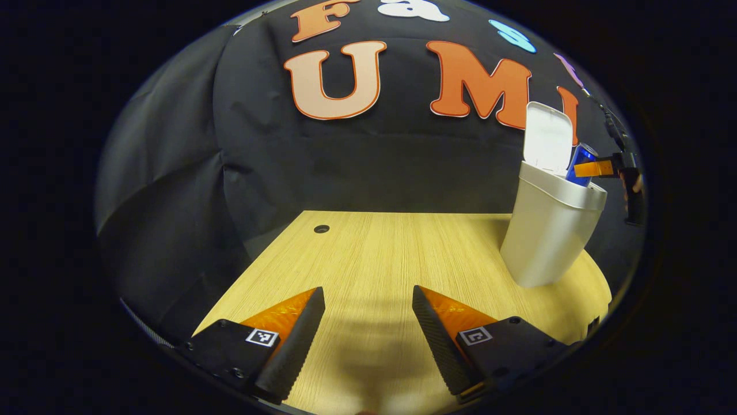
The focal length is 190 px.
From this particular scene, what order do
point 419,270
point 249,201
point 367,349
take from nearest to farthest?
point 367,349
point 419,270
point 249,201

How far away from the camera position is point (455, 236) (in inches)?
19.19

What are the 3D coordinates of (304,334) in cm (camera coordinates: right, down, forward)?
(-3.8, 8.3, 8.3)

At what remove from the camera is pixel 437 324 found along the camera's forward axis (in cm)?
8.3

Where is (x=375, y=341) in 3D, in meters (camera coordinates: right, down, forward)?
(0.013, 0.237, 0.228)

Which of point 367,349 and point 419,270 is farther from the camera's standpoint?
point 419,270

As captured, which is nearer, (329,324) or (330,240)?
(329,324)

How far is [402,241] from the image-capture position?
48.0 centimetres

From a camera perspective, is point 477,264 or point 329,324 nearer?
point 329,324

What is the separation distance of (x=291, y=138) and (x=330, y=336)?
58.0 cm

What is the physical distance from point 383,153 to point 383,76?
0.840ft

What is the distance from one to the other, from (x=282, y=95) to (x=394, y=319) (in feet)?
2.304

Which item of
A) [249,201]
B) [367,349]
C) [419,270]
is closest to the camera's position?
[367,349]

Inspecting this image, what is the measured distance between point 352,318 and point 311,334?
21.6 centimetres

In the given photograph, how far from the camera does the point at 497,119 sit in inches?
14.25

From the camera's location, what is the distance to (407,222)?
1.881ft

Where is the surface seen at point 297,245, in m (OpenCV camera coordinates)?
(-0.193, 0.106, 0.479)

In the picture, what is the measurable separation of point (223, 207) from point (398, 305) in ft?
1.861

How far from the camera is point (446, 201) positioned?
565 millimetres

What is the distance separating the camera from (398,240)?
486mm

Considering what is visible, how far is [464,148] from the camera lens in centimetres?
45.9

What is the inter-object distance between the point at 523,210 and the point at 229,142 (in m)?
0.819

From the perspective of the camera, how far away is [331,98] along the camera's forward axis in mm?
407
